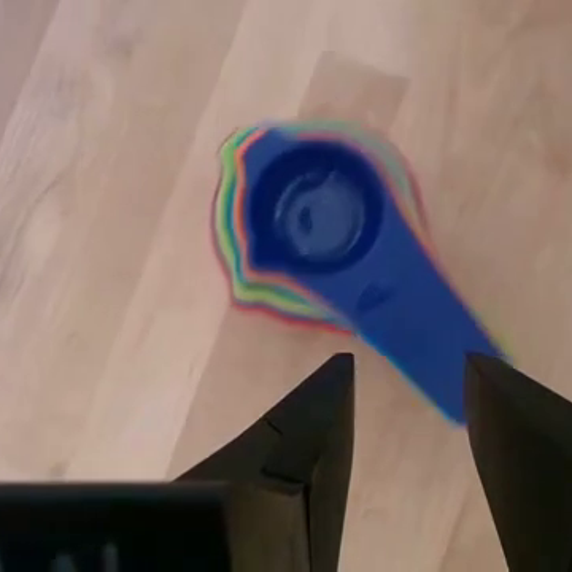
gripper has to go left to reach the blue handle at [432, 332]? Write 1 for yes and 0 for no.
0

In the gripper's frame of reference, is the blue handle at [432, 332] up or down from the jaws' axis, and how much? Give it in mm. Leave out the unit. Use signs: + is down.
22

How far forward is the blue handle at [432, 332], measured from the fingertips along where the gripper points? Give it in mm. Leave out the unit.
73

